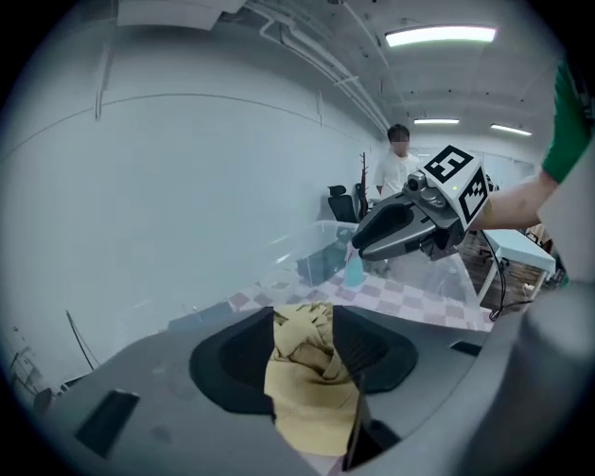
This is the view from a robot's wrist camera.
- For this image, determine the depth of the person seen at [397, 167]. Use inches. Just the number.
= 45.1
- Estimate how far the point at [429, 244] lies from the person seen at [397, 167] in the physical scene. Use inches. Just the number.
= 58.6
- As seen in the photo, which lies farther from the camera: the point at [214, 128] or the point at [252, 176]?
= point at [252, 176]
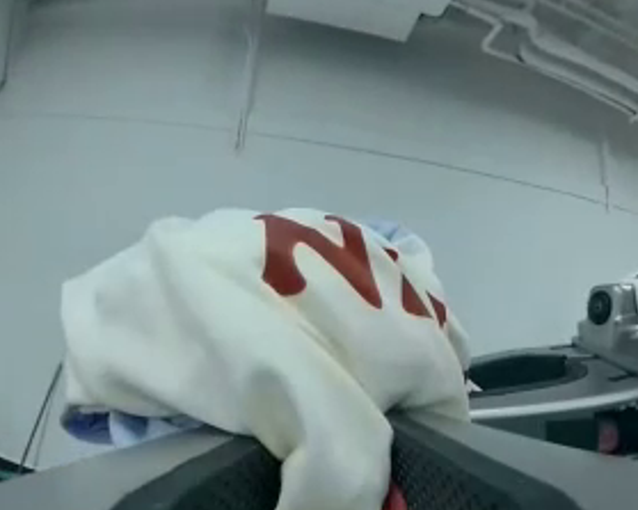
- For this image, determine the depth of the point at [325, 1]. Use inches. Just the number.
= 65.5
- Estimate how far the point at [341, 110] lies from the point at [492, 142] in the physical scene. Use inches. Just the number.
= 40.5
